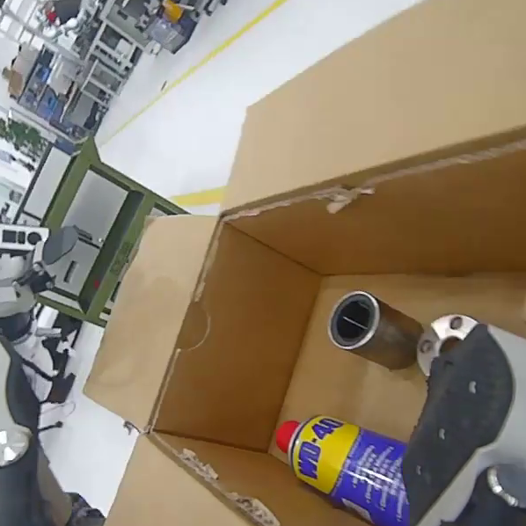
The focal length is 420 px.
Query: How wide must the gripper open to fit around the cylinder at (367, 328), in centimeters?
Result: 4.8 centimeters.
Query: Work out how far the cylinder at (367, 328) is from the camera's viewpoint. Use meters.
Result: 0.355 meters.
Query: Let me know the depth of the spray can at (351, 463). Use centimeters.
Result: 31.4 centimeters.
